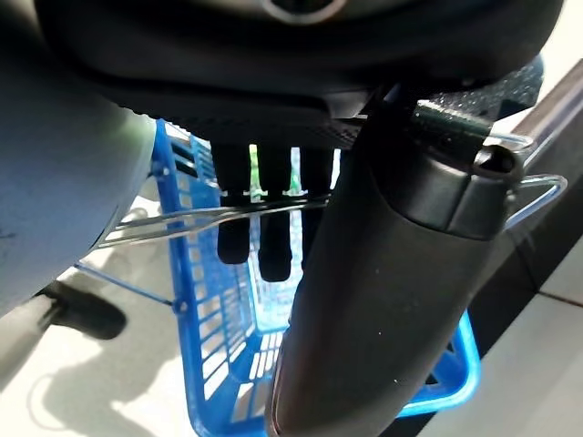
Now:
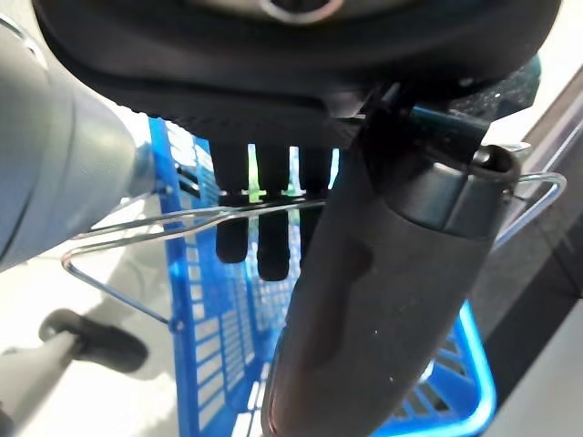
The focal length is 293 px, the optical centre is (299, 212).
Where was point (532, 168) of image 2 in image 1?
hidden
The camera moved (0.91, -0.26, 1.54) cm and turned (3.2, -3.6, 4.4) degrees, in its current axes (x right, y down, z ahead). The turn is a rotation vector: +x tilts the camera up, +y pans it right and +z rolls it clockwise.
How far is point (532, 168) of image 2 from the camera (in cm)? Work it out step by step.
Same point in image 1: hidden, so can't triangulate
Depth ≈ 66.3 cm
